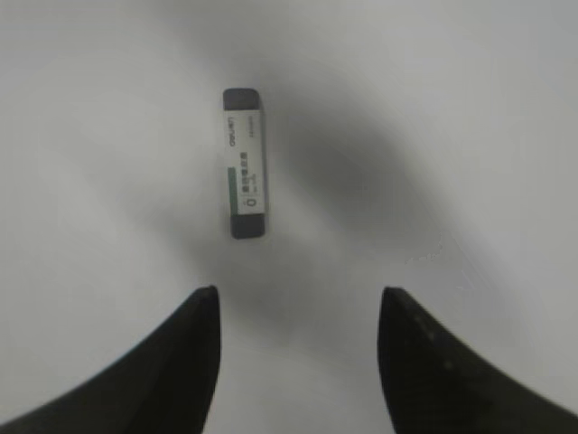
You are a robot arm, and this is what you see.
Query: In a straight line, how far is the eraser at (243,162) from the fingertips in cm? Round it. Format: JSON
Result: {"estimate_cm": 10}
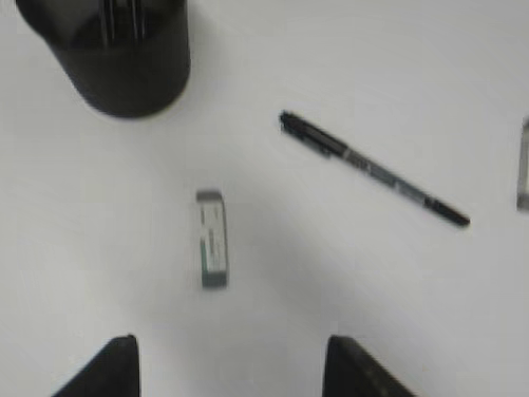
Query: In a straight line, how far is the loose pen from the fingertips in cm? Round it. Format: JSON
Result: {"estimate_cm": 24}
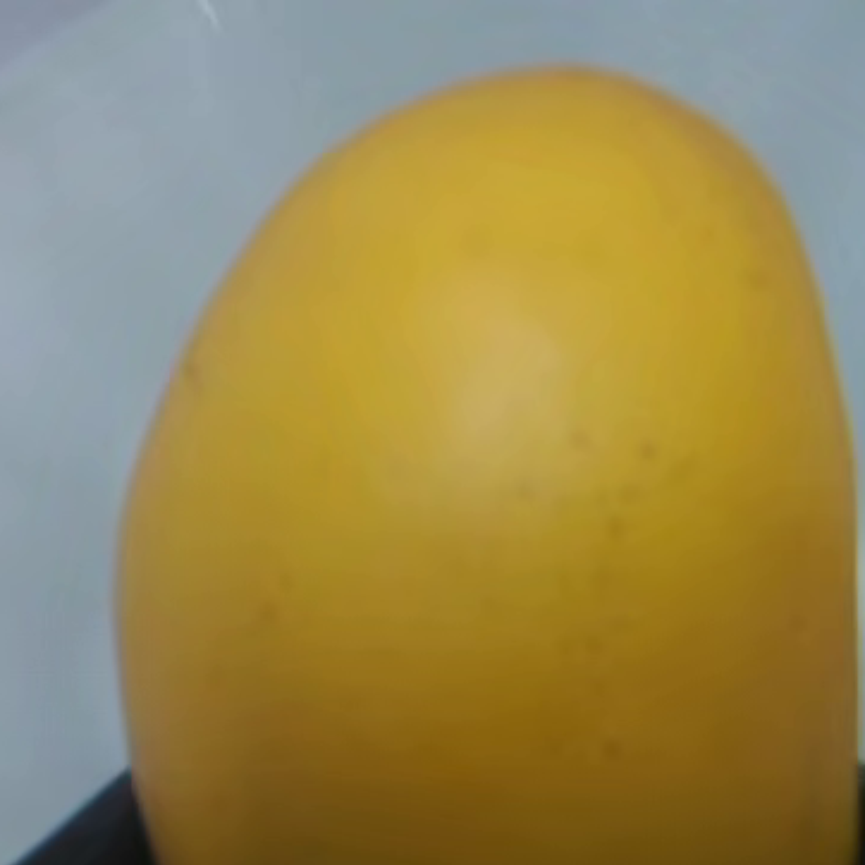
Query: In a straight line, how far is the mango at (486,622) from the fingertips in cm? Round it. Format: JSON
Result: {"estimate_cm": 5}
